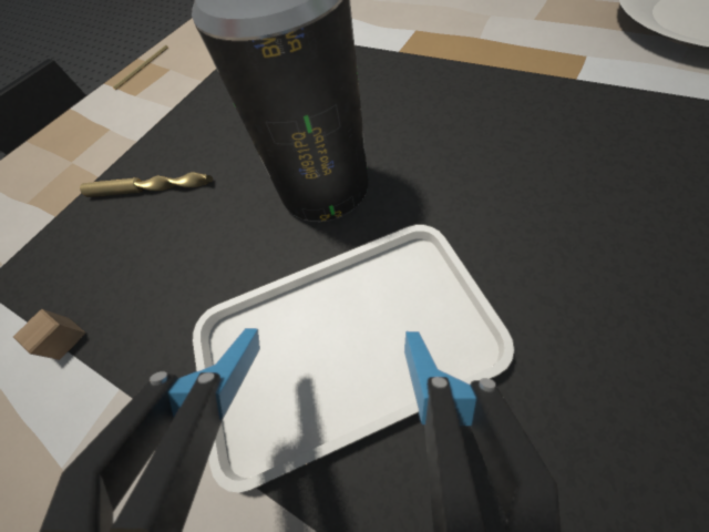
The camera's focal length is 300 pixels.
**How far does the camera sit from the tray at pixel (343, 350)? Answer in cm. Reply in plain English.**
The tray at pixel (343, 350) appears at a camera distance of 16.9 cm.

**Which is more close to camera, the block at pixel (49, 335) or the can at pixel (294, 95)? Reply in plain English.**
In this photo, of the block at pixel (49, 335) and the can at pixel (294, 95), the one closer to the camera is the can.

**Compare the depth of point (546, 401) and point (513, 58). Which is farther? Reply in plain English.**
Between point (546, 401) and point (513, 58), the object deeper in the scene is point (513, 58).

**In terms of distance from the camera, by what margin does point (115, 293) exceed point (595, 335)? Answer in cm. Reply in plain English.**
The depth of point (115, 293) minus the depth of point (595, 335) comes out to 4.6 cm.

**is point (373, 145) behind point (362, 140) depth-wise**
yes

